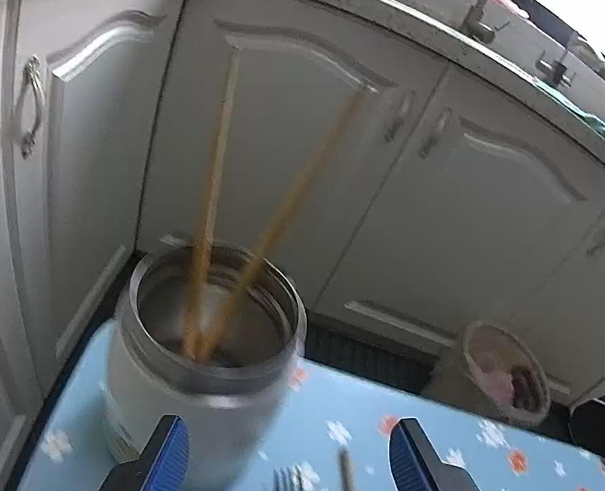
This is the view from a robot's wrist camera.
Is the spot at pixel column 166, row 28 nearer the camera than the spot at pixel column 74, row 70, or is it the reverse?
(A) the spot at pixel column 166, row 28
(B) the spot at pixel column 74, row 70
B
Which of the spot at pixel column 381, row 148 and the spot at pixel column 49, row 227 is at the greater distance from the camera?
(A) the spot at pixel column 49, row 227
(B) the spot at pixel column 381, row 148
B
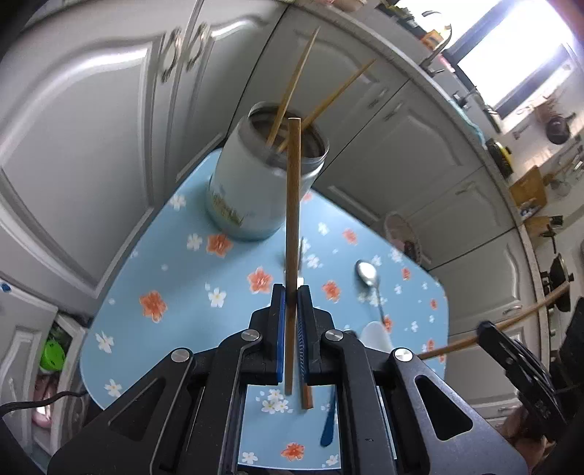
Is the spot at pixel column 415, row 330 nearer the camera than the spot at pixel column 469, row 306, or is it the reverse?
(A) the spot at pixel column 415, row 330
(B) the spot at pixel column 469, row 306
A
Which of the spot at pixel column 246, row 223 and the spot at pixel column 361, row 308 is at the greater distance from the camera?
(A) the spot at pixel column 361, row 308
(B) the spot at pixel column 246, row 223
A
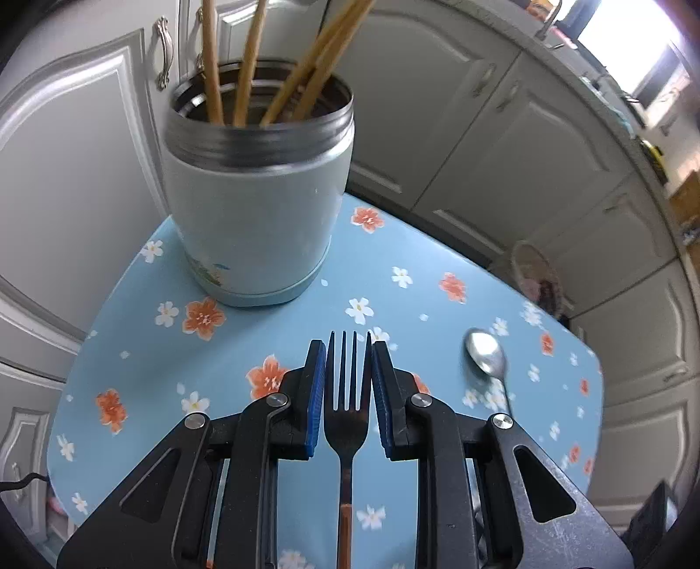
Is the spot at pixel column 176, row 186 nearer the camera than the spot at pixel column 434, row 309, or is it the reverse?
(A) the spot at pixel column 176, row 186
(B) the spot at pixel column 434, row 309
A
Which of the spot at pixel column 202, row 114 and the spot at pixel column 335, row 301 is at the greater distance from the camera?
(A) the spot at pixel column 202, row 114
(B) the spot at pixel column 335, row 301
B
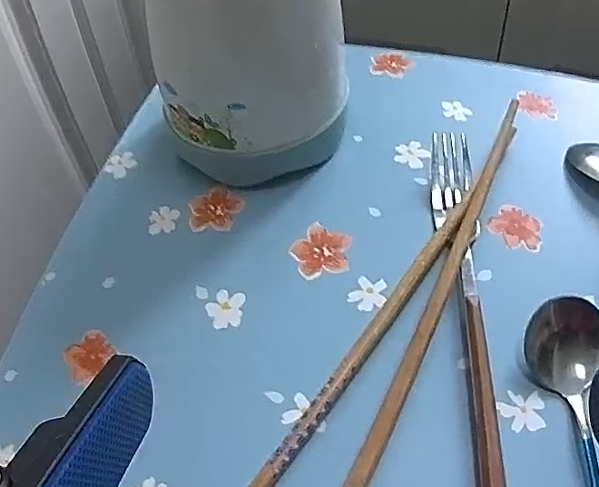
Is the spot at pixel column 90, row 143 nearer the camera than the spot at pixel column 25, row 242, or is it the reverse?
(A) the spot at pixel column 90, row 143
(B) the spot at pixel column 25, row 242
B
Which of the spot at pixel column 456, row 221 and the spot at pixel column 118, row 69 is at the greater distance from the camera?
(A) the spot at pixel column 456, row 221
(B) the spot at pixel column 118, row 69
B
